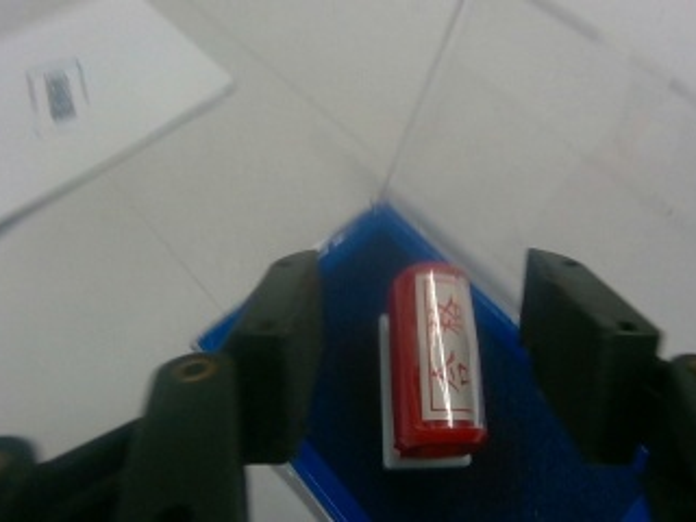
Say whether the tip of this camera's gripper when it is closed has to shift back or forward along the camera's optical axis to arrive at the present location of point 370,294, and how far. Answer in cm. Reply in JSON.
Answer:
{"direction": "forward", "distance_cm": 5.2}

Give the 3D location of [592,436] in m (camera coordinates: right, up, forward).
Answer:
(0.039, -0.028, 0.073)

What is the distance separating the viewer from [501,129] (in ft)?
0.700

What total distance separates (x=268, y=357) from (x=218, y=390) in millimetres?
10

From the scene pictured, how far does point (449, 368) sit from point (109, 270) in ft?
0.452

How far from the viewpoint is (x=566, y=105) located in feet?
0.715

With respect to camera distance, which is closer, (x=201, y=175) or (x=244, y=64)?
(x=201, y=175)

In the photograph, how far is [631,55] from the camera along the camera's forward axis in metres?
0.232

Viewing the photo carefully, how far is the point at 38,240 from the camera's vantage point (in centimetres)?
19.5

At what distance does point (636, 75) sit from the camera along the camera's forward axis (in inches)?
8.88

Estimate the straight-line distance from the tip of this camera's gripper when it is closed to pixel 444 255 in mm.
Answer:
78

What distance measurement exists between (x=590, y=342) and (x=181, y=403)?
6.1 centimetres

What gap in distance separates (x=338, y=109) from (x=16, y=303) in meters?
0.152

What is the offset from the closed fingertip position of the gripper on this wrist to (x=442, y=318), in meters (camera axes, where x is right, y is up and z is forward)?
(0.009, -0.009, 0.015)

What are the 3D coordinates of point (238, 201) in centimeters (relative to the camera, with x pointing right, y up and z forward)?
(-4.5, 2.5, 20.1)

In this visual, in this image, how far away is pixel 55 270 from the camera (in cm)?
18.9

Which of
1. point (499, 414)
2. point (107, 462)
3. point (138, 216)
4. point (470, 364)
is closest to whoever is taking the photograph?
point (107, 462)

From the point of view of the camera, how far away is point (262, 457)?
0.076 m

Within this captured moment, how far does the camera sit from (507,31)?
24.2 centimetres

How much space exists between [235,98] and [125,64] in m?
0.062

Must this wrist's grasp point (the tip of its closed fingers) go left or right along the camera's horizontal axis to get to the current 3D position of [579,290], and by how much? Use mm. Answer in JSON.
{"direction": "right", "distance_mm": 24}

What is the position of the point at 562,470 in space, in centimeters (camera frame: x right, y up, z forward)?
(6.3, -6.2, 13.5)

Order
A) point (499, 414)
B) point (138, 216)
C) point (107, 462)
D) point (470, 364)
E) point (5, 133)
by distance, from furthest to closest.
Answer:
point (5, 133) → point (138, 216) → point (499, 414) → point (470, 364) → point (107, 462)

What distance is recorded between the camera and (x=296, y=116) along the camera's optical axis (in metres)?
0.221

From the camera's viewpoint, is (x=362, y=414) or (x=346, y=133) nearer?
(x=362, y=414)

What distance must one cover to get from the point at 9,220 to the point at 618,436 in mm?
225
